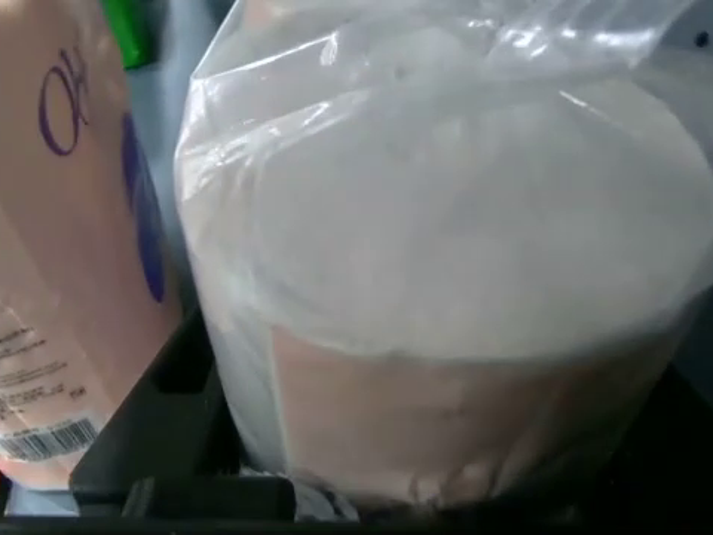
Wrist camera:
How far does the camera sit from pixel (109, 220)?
Roughly 14.4 centimetres from the viewpoint.

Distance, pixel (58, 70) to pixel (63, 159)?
About 2.1 centimetres apart.

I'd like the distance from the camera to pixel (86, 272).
Roughly 14.0 centimetres from the viewpoint.

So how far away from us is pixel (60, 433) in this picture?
16.5 centimetres.

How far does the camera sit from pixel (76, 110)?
Around 12.6 centimetres.

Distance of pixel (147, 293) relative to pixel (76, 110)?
Straight line: 6.6 centimetres.

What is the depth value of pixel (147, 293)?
Roughly 17.0 centimetres from the viewpoint.

